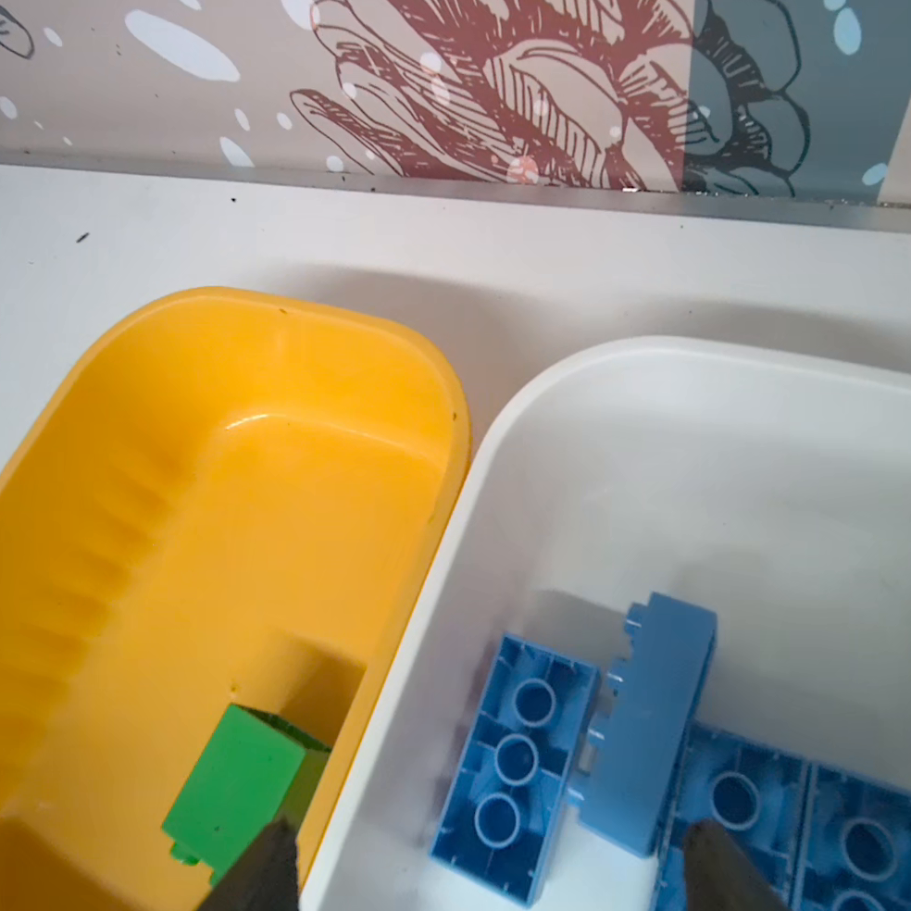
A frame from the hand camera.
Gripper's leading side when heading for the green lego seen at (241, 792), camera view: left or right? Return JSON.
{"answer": "left"}
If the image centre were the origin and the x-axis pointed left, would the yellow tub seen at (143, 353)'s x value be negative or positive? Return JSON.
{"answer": "positive"}
